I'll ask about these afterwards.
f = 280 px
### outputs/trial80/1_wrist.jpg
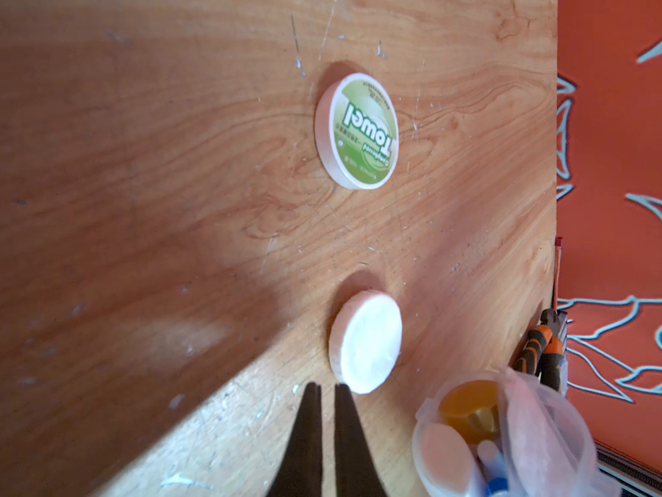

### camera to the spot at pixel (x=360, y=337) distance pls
About 12.9 cm.

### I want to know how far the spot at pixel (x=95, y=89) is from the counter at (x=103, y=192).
About 2.5 cm.

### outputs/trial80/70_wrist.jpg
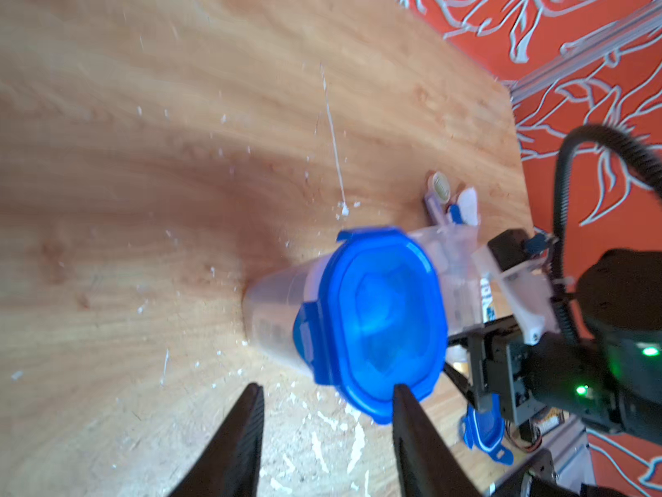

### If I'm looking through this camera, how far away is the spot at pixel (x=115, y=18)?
About 21.6 cm.

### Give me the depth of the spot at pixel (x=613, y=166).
About 58.6 cm.

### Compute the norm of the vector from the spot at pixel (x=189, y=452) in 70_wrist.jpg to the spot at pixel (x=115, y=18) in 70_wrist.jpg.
About 31.5 cm.

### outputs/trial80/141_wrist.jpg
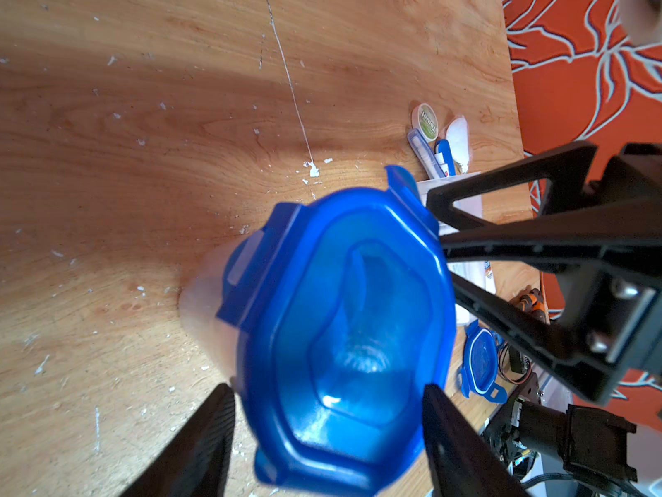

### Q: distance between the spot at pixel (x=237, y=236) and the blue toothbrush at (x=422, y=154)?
About 24.2 cm.

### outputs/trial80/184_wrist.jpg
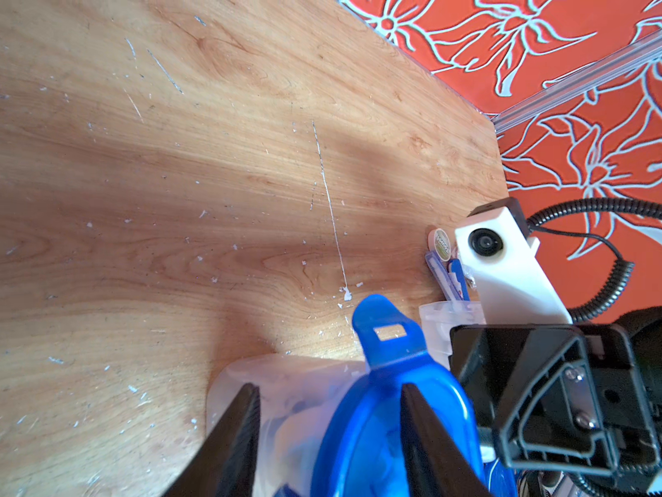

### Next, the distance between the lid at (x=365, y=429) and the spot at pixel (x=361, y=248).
About 20.8 cm.

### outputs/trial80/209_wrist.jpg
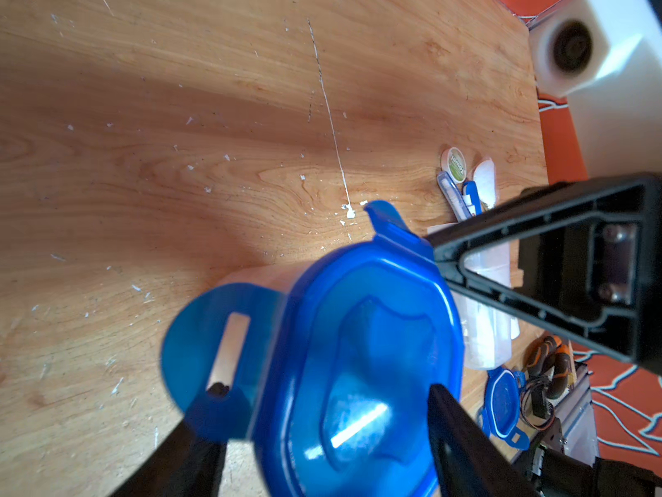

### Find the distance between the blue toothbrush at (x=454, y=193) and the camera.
About 35.0 cm.

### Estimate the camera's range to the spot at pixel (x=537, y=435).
About 44.8 cm.

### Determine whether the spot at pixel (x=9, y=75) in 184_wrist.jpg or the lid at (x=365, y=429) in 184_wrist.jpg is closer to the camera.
The lid at (x=365, y=429) in 184_wrist.jpg.

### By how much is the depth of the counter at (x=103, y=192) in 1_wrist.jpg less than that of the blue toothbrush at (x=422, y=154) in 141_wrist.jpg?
26.0 cm.

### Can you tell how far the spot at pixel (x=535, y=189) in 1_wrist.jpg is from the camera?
About 31.3 cm.

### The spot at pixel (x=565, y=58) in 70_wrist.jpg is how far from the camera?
About 63.6 cm.

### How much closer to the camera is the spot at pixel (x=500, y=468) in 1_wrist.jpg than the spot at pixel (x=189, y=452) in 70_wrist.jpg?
7.1 cm.

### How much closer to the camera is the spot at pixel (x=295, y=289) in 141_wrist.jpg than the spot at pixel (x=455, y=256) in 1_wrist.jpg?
12.2 cm.

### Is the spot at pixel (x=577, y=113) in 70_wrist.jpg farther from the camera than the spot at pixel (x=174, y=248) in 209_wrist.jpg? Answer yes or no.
Yes.

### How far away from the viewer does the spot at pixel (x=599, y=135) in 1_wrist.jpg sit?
About 38.8 cm.

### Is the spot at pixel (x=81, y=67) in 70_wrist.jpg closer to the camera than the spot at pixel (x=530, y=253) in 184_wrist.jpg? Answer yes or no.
No.

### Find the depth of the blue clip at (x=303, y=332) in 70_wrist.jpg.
About 13.3 cm.

